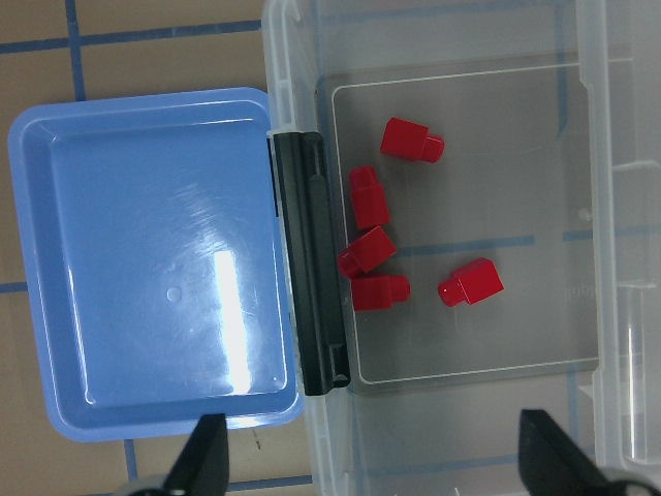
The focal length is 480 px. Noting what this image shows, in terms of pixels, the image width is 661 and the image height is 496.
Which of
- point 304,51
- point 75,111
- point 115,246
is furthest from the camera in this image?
point 115,246

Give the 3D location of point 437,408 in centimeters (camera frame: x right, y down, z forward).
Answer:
(11.1, 16.9, 51.1)

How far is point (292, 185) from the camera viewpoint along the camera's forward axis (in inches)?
12.28

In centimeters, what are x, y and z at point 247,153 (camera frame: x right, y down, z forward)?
(-8.7, -9.8, 48.6)

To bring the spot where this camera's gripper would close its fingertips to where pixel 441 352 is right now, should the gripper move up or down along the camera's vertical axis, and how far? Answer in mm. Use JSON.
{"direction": "down", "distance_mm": 51}

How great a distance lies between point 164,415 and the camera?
49.6 centimetres

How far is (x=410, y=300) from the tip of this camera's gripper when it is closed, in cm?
34.6

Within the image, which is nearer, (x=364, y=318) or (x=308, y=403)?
(x=308, y=403)

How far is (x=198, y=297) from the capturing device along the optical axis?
1.633 feet

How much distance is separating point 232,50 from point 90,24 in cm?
14.3

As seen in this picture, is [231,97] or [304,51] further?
[231,97]

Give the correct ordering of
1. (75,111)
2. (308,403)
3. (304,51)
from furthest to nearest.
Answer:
(75,111)
(304,51)
(308,403)

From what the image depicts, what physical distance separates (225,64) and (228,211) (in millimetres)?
146

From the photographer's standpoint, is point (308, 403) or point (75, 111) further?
point (75, 111)

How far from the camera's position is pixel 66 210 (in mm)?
488

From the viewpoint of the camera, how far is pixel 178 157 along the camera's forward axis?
48.5 cm

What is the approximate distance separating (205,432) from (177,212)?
39.0 cm

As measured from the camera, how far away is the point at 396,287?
0.465 meters

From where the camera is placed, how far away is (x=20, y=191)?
46.2 centimetres

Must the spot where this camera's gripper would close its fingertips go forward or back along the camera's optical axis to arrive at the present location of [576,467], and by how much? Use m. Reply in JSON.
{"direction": "back", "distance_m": 0.048}

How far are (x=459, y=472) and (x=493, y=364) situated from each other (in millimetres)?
125

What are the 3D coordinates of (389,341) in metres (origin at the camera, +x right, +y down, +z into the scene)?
(0.059, 0.096, 0.503)

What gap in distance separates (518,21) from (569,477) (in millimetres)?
476

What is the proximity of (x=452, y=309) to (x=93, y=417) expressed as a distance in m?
0.390

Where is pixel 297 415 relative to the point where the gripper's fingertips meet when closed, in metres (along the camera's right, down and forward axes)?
(-0.049, 0.114, 0.335)

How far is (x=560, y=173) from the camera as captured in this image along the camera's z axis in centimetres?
49.0

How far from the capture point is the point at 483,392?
510mm
